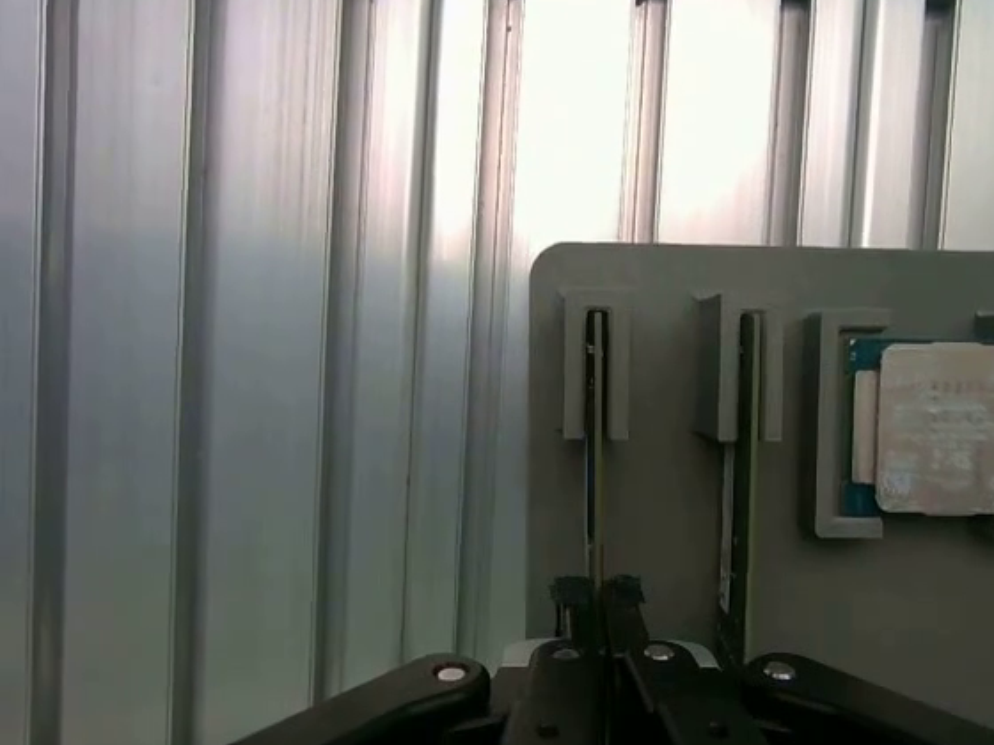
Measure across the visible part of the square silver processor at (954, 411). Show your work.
Physical span ≈ 4.3 cm
Edge pixels: (954, 343), (954, 515)
Span in pixels = 515 - 343 = 172 px
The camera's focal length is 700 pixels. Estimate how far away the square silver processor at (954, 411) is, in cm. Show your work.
Depth = focal length · physical span / span in pixels = 700 · 4.3 / 172 = 17.5 cm
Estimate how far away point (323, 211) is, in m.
0.191
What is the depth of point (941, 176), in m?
0.192
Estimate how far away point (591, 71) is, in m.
0.191
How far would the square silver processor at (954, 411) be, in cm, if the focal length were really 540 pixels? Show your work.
Depth = focal length · physical span / span in pixels = 540 · 4.3 / 172 = 13.5 cm
